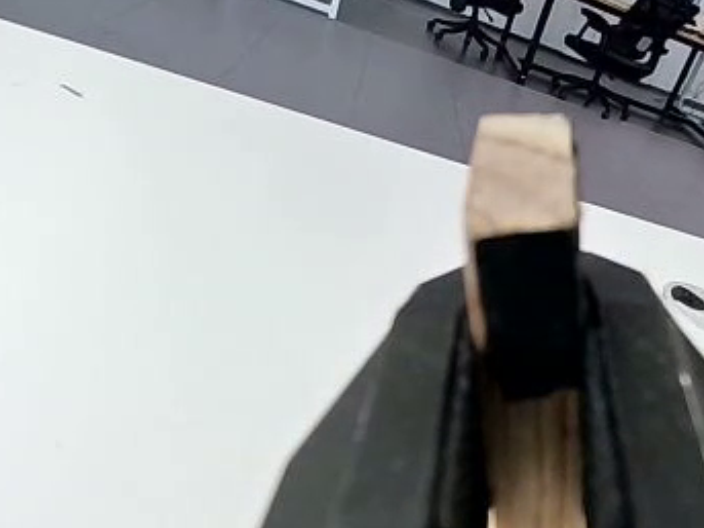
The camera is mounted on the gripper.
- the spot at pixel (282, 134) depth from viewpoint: 47.8 centimetres
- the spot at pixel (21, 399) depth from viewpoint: 23.7 centimetres
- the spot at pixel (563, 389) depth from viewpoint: 7.0 centimetres
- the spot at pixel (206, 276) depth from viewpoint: 31.7 centimetres
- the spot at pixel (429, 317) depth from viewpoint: 7.6 centimetres
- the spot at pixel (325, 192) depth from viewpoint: 42.3 centimetres
